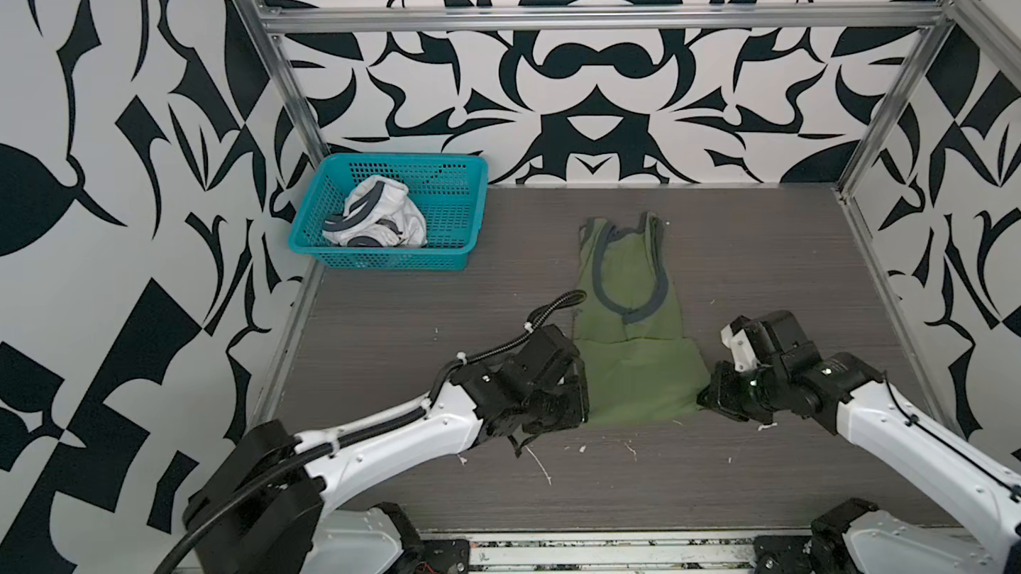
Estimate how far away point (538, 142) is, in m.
1.187
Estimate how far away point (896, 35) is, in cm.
100.9
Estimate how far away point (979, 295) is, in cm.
88.3
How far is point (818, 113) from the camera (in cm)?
114.0
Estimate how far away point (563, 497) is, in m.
0.820
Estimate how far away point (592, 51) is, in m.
1.036
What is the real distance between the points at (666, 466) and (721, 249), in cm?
47.7
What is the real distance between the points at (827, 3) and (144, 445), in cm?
125.2
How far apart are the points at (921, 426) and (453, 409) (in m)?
0.458
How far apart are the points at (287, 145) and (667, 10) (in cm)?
77.8
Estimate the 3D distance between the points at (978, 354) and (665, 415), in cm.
53.9
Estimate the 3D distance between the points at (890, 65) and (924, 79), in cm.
6.9
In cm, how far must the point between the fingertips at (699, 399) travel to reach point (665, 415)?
5.9
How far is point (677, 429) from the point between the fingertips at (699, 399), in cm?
9.1
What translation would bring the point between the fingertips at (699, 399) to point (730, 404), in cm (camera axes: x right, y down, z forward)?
1.8, -2.3, -10.3
